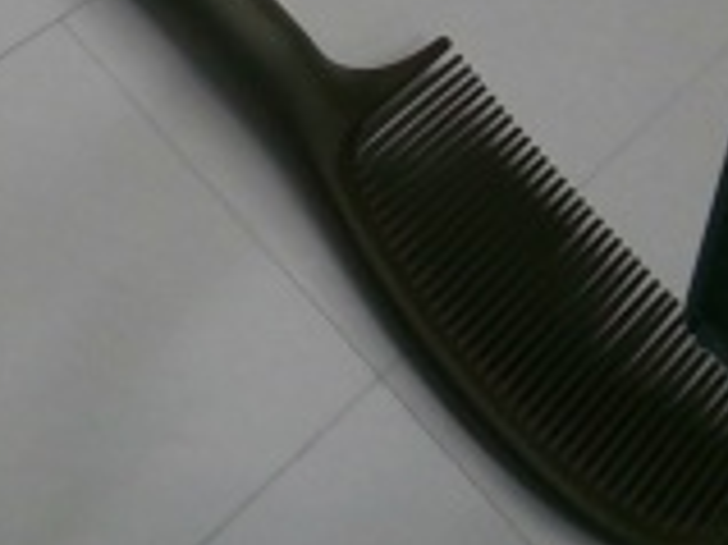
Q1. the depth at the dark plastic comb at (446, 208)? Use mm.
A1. Around 199 millimetres.

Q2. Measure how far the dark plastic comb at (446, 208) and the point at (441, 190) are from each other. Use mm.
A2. Around 4 millimetres.

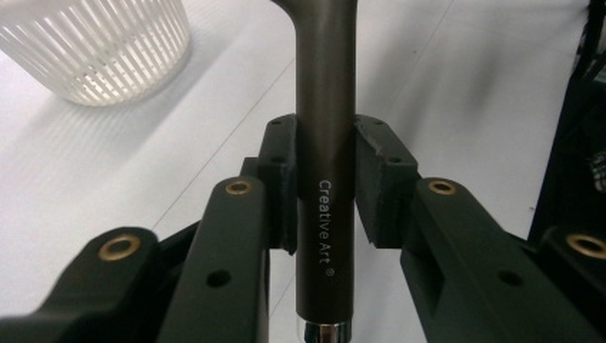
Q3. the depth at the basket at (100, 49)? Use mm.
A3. Around 198 millimetres.

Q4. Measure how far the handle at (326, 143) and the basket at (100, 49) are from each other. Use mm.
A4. Around 182 millimetres.

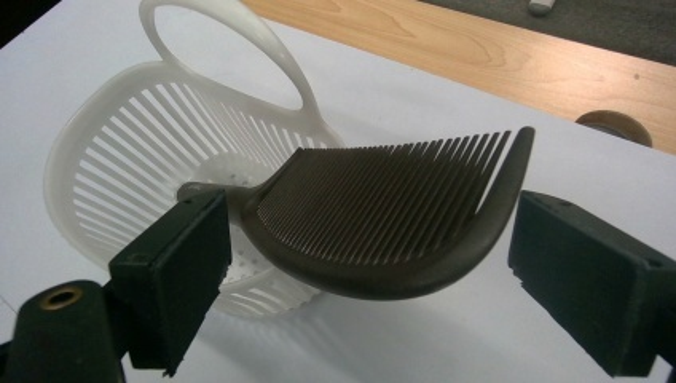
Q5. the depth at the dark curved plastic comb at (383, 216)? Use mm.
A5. Around 92 millimetres.

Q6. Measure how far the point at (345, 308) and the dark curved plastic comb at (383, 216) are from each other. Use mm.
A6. Around 123 millimetres.

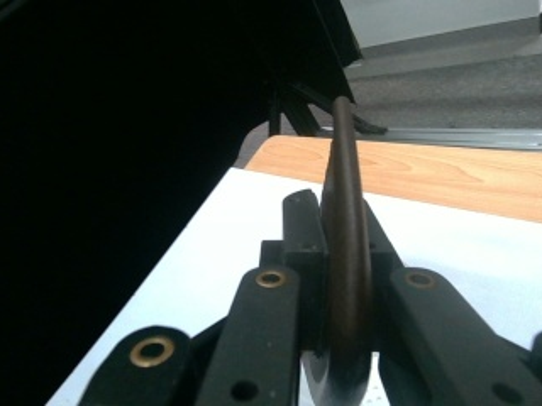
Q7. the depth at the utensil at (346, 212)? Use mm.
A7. Around 82 millimetres.

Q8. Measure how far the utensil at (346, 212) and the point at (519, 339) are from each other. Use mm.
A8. Around 266 millimetres.

